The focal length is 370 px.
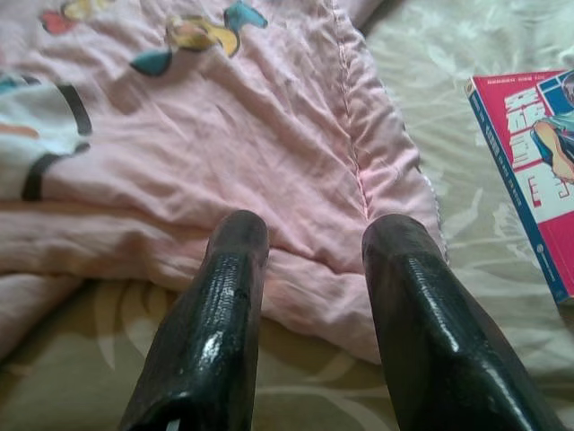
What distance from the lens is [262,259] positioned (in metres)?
0.089

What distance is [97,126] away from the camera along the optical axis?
224 mm

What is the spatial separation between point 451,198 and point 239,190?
4.96 inches

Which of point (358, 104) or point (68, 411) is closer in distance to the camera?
point (68, 411)

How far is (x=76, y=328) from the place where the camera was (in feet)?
0.611

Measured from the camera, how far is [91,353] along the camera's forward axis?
0.183 metres

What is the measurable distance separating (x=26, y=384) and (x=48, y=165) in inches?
4.45

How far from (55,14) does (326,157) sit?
0.316 metres

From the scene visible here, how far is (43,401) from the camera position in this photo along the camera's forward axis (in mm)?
177

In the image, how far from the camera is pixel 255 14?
0.276 m

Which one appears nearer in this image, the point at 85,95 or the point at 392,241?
the point at 392,241

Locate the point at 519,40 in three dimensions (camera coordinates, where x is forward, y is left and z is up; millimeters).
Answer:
(287, -186, 141)

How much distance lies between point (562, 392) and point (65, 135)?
0.300 metres

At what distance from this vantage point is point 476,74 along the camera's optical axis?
27.0cm

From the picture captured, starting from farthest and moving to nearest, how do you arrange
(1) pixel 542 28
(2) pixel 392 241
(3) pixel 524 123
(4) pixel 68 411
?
(1) pixel 542 28 → (3) pixel 524 123 → (4) pixel 68 411 → (2) pixel 392 241

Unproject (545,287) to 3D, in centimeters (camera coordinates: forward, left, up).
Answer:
(17.9, -12.9, -3.7)

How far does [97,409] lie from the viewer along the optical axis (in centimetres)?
17.6

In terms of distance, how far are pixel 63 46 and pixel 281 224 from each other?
9.14 inches

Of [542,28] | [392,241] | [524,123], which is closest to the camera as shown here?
[392,241]

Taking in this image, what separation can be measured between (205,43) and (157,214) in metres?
0.138

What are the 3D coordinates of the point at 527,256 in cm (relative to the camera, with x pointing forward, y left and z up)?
(18.8, -12.6, -2.2)

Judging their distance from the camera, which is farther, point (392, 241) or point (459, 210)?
point (459, 210)

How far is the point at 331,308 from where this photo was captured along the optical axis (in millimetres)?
169
